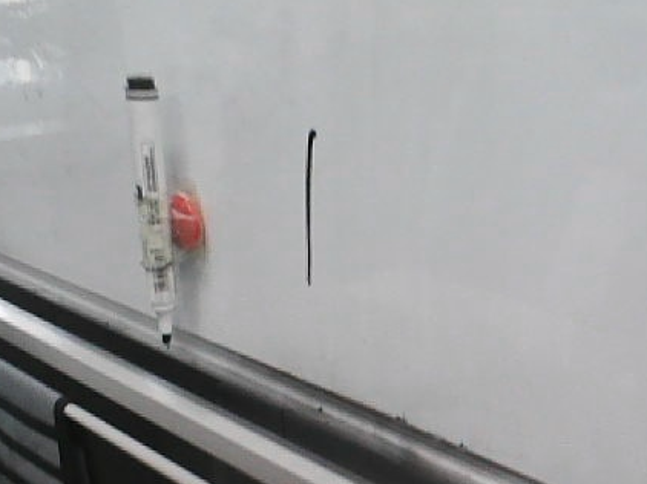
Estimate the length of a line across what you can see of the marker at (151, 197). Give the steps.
Actual span ≈ 14.5 cm
Edge pixels: (139, 75), (167, 346)
Span in the image = √((167 - 139)² + (346 - 75)²) = 272 px
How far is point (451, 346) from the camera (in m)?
0.307
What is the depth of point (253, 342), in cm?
39.6
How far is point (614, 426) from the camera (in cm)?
27.0
